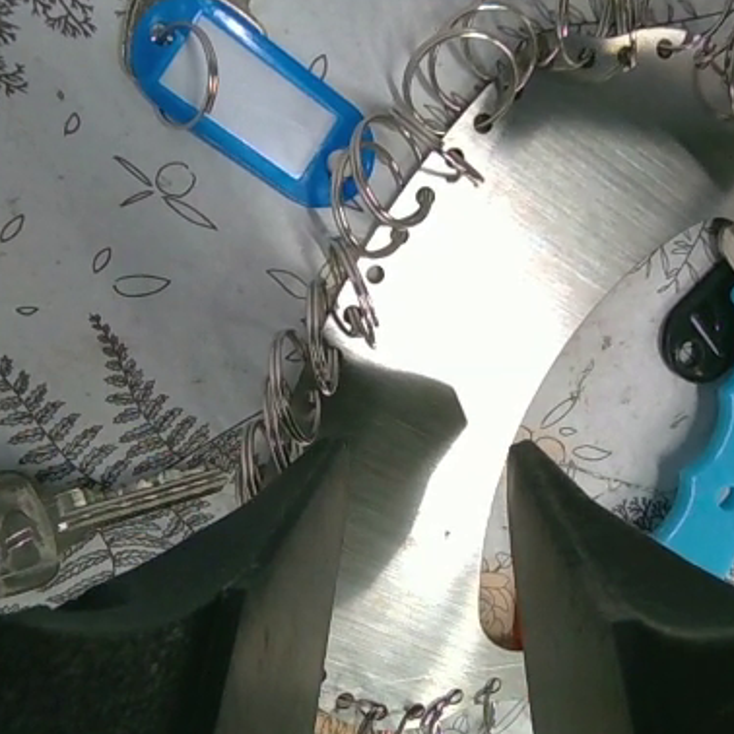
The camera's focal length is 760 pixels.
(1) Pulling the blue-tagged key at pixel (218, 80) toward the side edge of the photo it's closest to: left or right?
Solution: left
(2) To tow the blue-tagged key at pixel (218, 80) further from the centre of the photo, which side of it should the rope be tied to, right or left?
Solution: left
